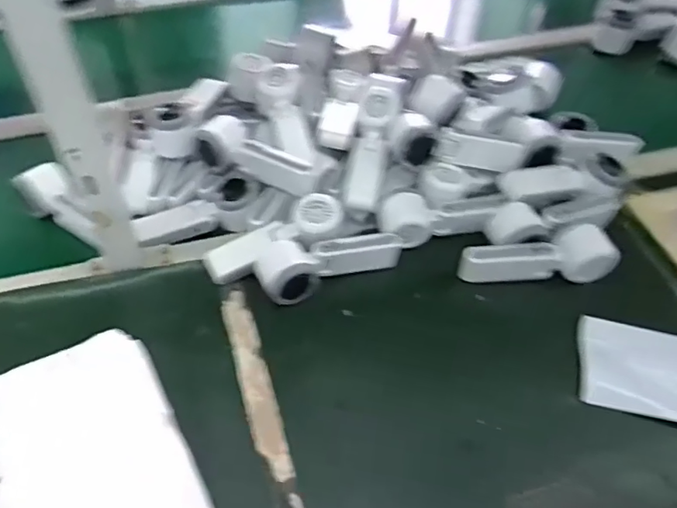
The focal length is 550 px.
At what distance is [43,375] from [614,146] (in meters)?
0.726

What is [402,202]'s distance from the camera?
69.0 cm

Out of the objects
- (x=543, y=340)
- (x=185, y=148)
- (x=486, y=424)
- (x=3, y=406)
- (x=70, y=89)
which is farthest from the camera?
(x=70, y=89)

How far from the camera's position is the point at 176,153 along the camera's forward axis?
0.729 m

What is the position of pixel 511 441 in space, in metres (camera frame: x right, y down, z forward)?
(0.173, 0.190, 0.554)

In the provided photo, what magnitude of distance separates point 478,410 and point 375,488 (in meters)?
0.134

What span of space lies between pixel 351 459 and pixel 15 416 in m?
0.337

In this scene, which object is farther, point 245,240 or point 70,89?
point 70,89

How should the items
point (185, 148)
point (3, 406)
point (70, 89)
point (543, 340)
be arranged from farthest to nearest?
point (70, 89)
point (185, 148)
point (543, 340)
point (3, 406)

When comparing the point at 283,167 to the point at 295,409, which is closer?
the point at 295,409

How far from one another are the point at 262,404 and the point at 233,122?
14.58 inches

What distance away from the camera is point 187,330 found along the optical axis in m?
0.627

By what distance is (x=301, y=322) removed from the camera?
652 millimetres

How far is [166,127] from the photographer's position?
700mm

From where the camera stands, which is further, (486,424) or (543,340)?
(543,340)

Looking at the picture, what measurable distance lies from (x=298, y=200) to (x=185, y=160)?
0.189 meters

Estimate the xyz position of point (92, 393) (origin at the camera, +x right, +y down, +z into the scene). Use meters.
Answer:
(-0.240, 0.135, 0.507)

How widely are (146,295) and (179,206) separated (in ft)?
0.438

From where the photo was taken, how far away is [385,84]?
0.807 m

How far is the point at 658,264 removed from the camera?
0.739 m

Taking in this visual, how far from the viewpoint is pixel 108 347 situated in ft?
1.782

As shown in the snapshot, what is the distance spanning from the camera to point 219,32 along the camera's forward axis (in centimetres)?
120.6

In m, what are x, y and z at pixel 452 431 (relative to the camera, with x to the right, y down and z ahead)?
(0.115, 0.181, 0.556)
